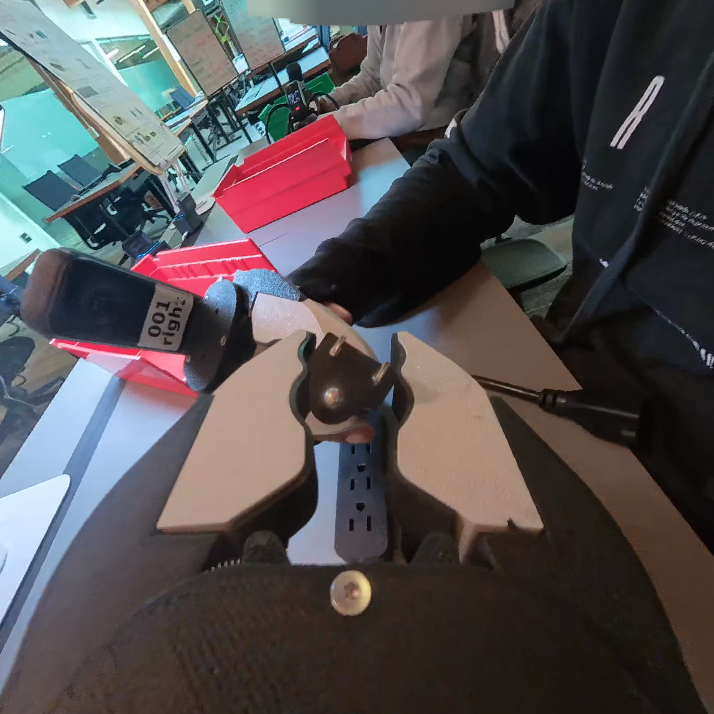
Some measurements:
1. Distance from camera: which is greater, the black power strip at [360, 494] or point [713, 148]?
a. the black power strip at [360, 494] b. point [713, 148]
a
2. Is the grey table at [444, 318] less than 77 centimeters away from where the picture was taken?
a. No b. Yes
b
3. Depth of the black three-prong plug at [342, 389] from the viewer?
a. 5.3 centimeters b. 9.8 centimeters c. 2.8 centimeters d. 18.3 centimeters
b
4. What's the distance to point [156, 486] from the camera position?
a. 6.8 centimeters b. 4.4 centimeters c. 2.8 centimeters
a
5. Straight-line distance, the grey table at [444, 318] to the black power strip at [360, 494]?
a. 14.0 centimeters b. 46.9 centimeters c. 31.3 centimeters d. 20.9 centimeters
d
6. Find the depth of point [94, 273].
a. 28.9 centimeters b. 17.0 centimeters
b
